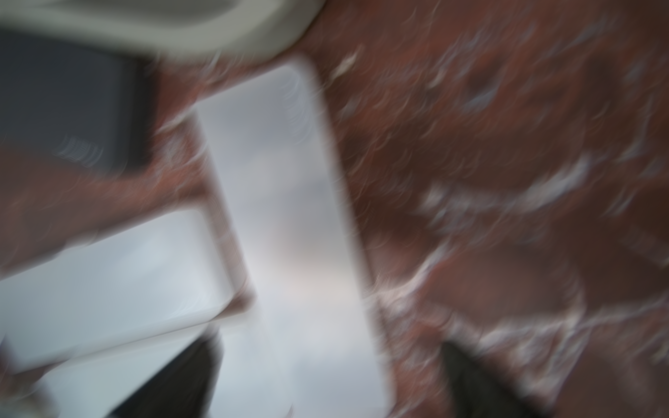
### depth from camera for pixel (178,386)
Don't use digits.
Seven centimetres

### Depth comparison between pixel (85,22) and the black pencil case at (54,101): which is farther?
The black pencil case at (54,101)

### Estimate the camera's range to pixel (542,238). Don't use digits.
Fourteen centimetres

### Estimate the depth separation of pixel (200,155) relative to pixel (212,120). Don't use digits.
Three centimetres

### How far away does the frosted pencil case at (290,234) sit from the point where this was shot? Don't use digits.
Fourteen centimetres

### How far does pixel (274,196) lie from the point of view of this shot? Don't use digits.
Thirteen centimetres

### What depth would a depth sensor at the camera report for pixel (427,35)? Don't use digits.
Thirteen centimetres

